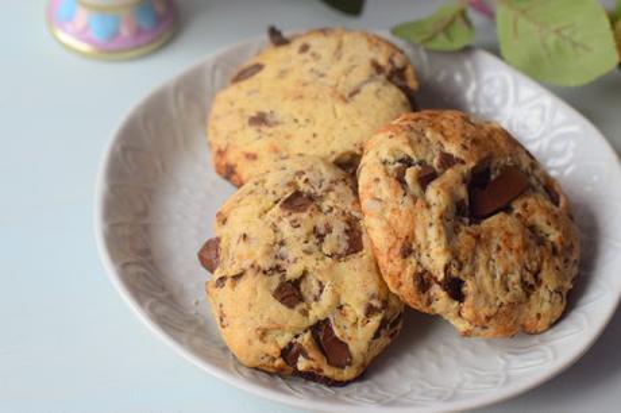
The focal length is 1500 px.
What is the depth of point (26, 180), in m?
0.54
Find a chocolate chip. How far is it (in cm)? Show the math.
Location: (497, 192)
Endpoints: (470, 212), (524, 174)
Span in the image = √((524 - 470)² + (212 - 174)²) = 66 px
Real span ≈ 2.1 cm
Depth = focal length × real span / span in the image = 1500 × 2.1 / 66 = 47.7 cm
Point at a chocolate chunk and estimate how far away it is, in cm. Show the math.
Location: (323, 378)
Endpoints: (293, 374), (357, 379)
Span in the image = √((357 - 293)² + (379 - 374)²) = 64 px
Real span ≈ 1.9 cm
Depth = focal length × real span / span in the image = 1500 × 1.9 / 64 = 44.5 cm
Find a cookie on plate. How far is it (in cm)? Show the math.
Location: (299, 274)
Endpoints: (269, 174), (331, 382)
Span in the image = √((331 - 269)² + (382 - 174)²) = 217 px
Real span ≈ 6.5 cm
Depth = focal length × real span / span in the image = 1500 × 6.5 / 217 = 44.9 cm
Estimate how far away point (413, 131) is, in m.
0.47
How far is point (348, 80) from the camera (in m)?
0.52
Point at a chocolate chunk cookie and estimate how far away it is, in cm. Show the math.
Location: (467, 224)
Endpoints: (384, 130), (554, 321)
Span in the image = √((554 - 384)² + (321 - 130)²) = 256 px
Real span ≈ 7.8 cm
Depth = focal length × real span / span in the image = 1500 × 7.8 / 256 = 45.7 cm
